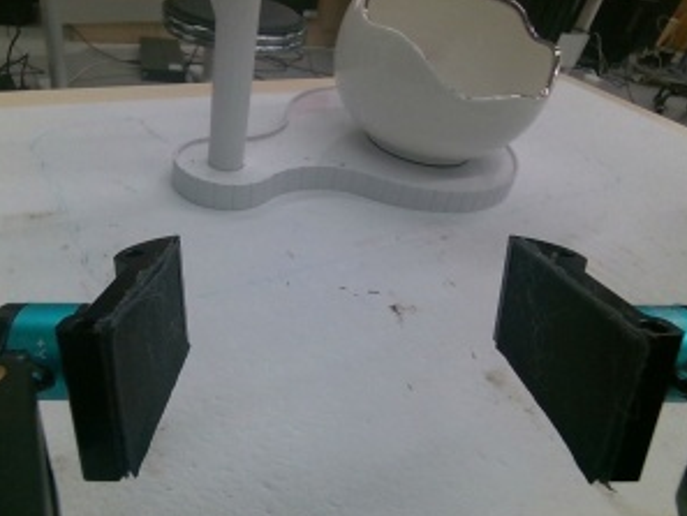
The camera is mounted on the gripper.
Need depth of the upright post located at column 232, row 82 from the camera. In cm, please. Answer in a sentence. The camera sees the upright post located at column 232, row 82 at a depth of 25.0cm.
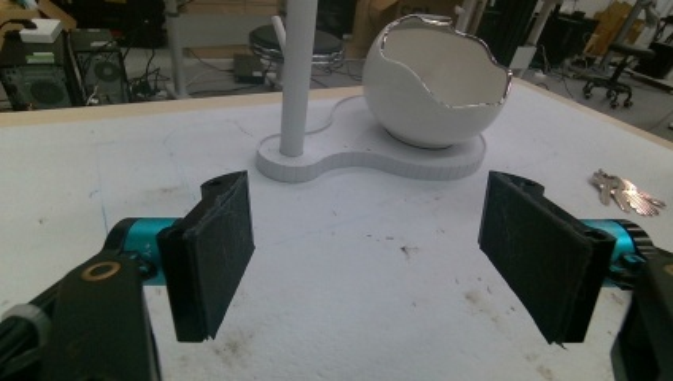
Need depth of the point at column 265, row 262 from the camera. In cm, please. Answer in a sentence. The camera sees the point at column 265, row 262 at a depth of 21.3cm.
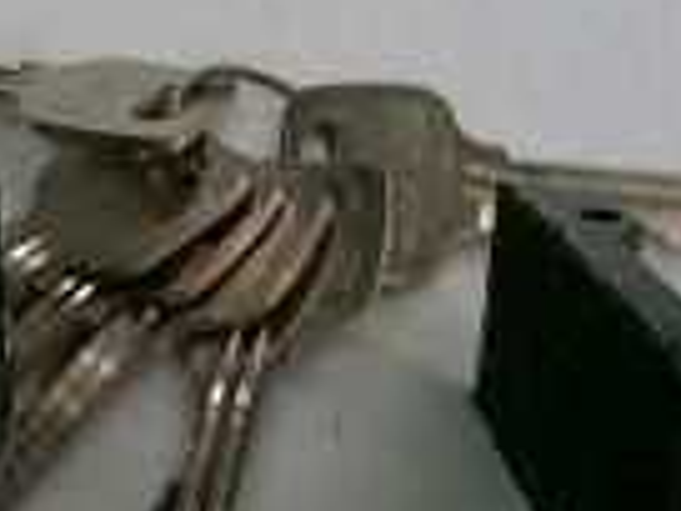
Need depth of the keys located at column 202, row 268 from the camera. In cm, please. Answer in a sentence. The camera sees the keys located at column 202, row 268 at a depth of 11.0cm.
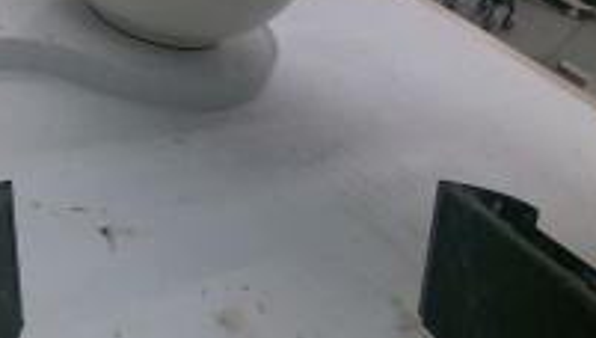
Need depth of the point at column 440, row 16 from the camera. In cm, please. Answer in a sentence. The camera sees the point at column 440, row 16 at a depth of 63.8cm.
